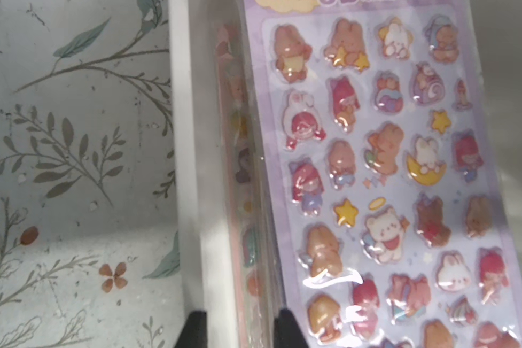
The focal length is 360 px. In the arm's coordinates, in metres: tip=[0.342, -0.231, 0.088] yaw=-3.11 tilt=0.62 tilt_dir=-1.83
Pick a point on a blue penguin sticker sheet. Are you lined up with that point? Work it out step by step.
Blue penguin sticker sheet: pixel (397, 261)
Where the gripper would land, going straight down: (207, 264)
Gap right in the image ≈ 0.063 m
Gap up in the image ≈ 0.009 m
Image right, in the arm's axes = (cos(yaw), sin(yaw)) = (cos(-3.11), sin(-3.11)) = (-1.000, -0.032)
Image up, in the arm's axes = (-sin(yaw), cos(yaw)) = (0.032, -1.000)
Move = gap right × image right + gap up × image up = 0.063 × (-1.000, -0.032) + 0.009 × (0.032, -1.000) = (-0.063, -0.011) m
Target = tip + move = (0.342, -0.231) + (-0.063, -0.011) = (0.279, -0.242) m
Length of the move = √((-0.063)² + (-0.011)²) = 0.064 m
Lined up (within 0.02 m)? 0.064 ≥ 0.02, so no
